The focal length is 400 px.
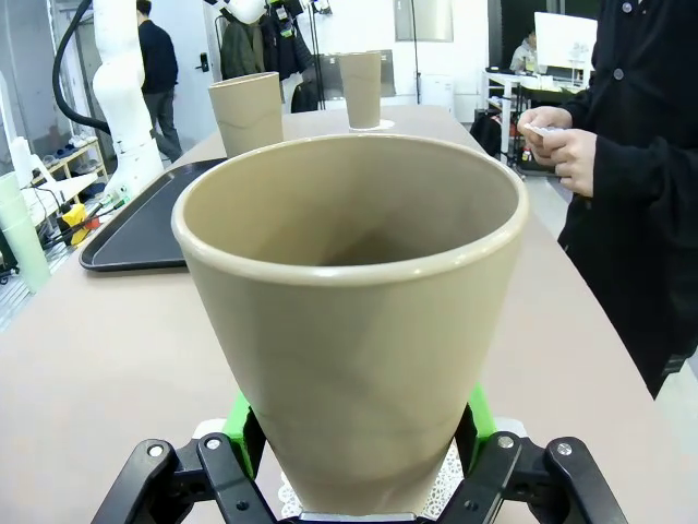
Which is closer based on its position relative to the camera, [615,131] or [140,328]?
[140,328]

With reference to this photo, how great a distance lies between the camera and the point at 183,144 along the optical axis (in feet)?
13.404

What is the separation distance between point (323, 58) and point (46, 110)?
109.85 inches

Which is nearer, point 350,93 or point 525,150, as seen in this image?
point 350,93

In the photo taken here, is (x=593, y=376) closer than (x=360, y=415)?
No

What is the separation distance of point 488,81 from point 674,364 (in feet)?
12.444

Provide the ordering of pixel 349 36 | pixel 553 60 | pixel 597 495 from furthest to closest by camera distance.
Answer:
1. pixel 349 36
2. pixel 553 60
3. pixel 597 495

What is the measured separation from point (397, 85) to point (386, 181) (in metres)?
4.247

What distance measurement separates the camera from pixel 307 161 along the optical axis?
0.373ft

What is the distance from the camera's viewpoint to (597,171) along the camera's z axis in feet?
1.209

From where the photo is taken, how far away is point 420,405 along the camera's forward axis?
0.078m

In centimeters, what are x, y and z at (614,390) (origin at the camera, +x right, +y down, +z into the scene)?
(17.3, 7.5, 21.1)

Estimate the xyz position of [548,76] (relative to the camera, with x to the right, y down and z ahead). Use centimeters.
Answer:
(146.1, -146.6, 240.6)

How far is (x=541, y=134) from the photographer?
0.421 meters

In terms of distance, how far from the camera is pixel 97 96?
0.694 meters

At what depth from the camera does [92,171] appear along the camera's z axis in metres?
2.943

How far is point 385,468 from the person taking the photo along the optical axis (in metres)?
0.094

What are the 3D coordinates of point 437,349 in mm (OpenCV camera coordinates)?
(16, 13, 68)

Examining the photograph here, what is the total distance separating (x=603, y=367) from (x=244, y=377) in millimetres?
249

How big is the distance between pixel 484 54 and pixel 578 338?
4233mm

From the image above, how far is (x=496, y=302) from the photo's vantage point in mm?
73

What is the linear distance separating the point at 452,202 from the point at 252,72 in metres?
4.117

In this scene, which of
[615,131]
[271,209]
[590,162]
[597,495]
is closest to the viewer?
[597,495]
